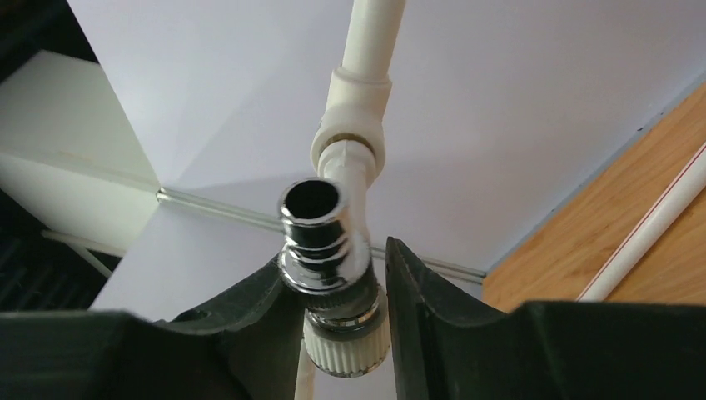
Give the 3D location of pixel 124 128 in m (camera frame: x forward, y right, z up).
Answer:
(1.351, -0.859, 0.264)

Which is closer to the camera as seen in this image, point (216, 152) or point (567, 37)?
point (567, 37)

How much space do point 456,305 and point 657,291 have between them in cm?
48.6

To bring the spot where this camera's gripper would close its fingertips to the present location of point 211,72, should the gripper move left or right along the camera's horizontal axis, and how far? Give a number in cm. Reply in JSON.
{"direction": "left", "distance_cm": 23.9}

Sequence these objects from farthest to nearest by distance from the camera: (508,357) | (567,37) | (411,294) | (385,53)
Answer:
(567,37)
(385,53)
(411,294)
(508,357)

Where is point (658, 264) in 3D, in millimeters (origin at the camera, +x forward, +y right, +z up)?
(421, 369, -79)

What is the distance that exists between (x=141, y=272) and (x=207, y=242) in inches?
6.64

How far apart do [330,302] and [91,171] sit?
4.853ft

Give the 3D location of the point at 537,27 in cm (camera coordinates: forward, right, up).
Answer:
(45.2, 24.0, 21.7)

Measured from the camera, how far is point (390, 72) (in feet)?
1.811

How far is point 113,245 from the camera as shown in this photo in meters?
1.760

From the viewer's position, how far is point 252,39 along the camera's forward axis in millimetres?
561

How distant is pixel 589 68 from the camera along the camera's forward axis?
0.475m

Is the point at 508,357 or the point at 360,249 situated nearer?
the point at 508,357

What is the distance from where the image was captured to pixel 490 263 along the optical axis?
3.055 feet

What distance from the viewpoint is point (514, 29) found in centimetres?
45.9

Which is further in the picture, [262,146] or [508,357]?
[262,146]

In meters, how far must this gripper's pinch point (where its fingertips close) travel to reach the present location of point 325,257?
0.053

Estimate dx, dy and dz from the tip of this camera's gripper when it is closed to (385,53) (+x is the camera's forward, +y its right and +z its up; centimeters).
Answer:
(2.9, 2.4, 9.0)

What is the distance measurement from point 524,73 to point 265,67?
40.2cm

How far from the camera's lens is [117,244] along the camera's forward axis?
1.732m

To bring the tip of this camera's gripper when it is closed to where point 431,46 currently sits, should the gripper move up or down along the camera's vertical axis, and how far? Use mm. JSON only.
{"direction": "up", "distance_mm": 233}

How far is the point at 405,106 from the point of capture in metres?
0.598

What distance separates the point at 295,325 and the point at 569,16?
50.5cm

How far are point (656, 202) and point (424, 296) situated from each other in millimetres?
483

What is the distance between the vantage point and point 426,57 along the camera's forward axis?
520 millimetres

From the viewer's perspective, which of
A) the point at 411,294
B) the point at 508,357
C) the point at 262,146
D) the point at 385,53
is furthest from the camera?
the point at 262,146
